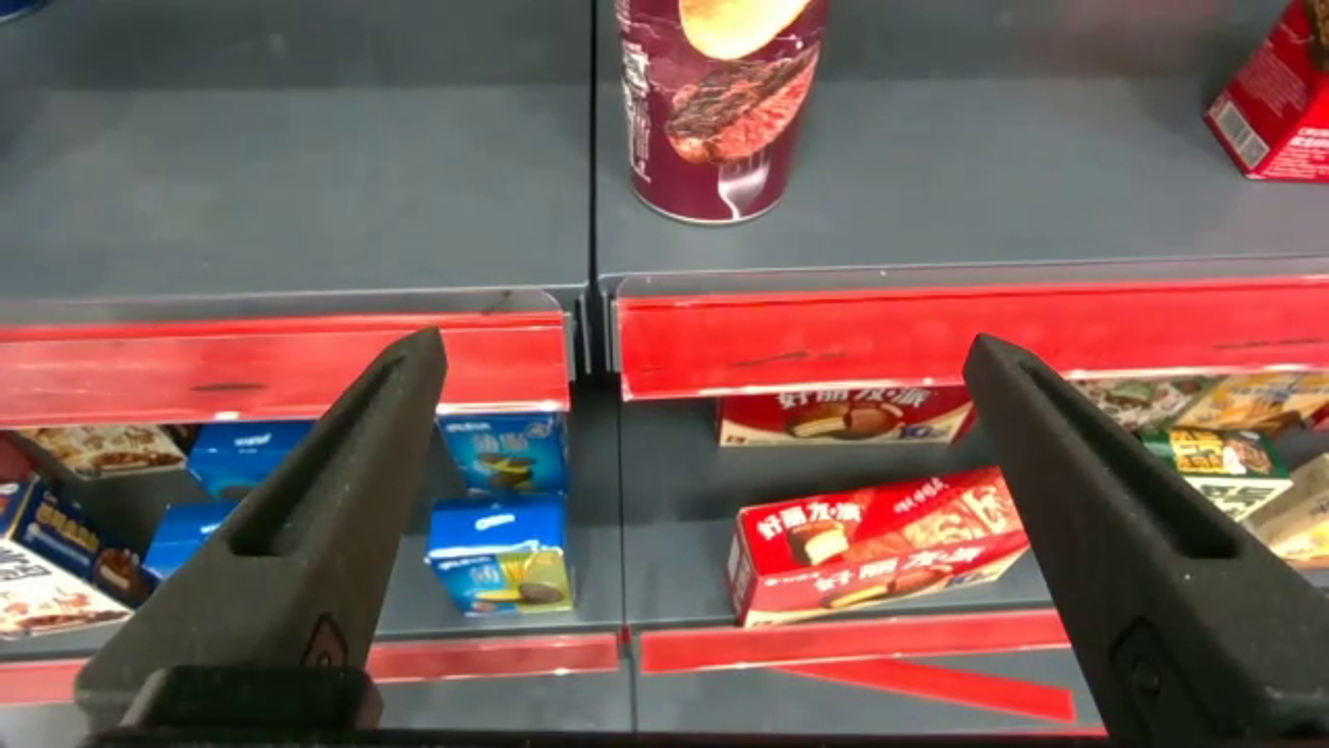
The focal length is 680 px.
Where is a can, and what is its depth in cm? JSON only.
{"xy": [721, 55], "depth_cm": 20.9}
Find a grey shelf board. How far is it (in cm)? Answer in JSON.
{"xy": [316, 152], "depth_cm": 29.5}
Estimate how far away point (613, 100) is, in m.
0.316
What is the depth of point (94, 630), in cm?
53.9
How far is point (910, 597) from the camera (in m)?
0.554
